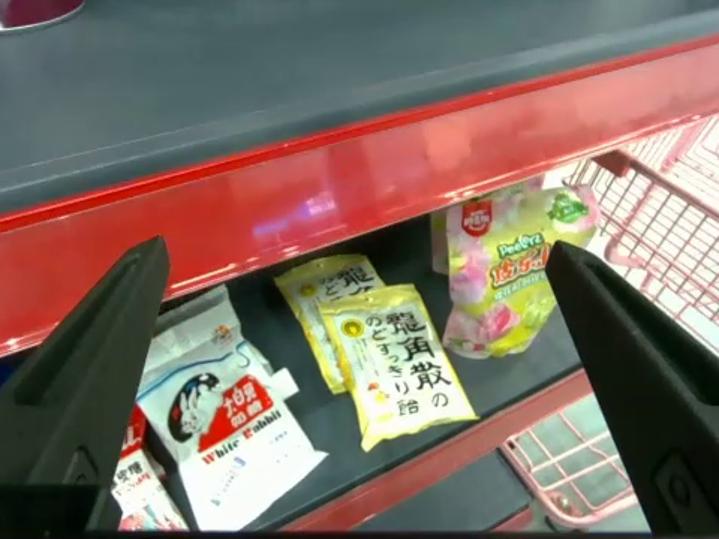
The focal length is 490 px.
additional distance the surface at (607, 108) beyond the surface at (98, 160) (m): 0.087
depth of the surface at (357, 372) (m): 0.552
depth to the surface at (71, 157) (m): 0.142
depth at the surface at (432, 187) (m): 0.200
